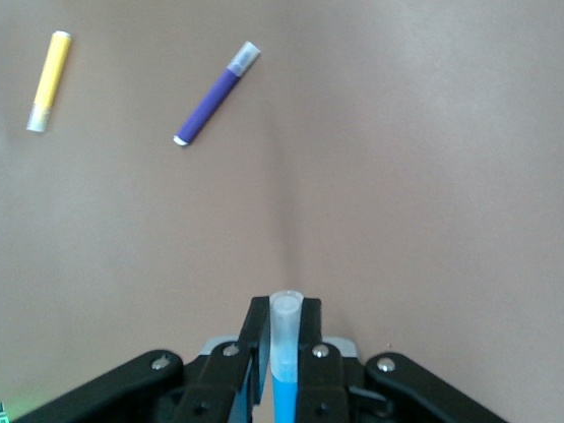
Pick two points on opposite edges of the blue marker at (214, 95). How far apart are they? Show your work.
Real size ≈ 13.2 cm
Opposite edges: (178, 143), (254, 46)
Size in pixels = sqrt((254 - 178)^2 + (143 - 46)^2) = 123 px
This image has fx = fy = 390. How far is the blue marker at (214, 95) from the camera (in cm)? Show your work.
Depth = focal length * real size / size in pixels = 390 * 13.2 / 123 = 41.9 cm
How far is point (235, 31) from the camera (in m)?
0.42
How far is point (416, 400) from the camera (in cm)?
9.6
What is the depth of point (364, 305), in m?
0.35
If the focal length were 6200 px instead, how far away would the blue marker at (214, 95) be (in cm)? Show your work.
Depth = focal length * real size / size in pixels = 6200 * 13.2 / 123 = 665.4 cm
